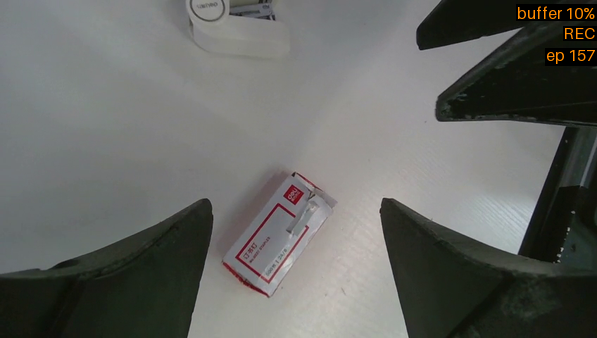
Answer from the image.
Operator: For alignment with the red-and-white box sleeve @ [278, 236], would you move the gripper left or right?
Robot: To reach the red-and-white box sleeve @ [278, 236], the hand has to go left.
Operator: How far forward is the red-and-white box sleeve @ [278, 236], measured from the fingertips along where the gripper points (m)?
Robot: Along the gripper's pointing direction, the red-and-white box sleeve @ [278, 236] lies ahead of the fingertips by 0.008m.
